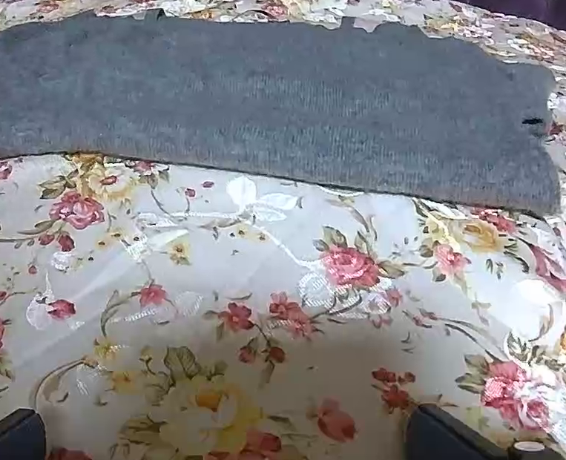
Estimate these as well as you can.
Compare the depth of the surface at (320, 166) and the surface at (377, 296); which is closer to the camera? Should be the surface at (377, 296).
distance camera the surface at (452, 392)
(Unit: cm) Close to 16.1cm.
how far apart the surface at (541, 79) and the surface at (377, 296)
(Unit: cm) Approximately 24.9cm.
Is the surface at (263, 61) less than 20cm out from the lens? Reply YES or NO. NO
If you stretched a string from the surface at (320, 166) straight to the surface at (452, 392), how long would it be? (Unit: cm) They're about 10.7cm apart.
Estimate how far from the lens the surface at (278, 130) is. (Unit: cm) About 24.0cm from the camera.
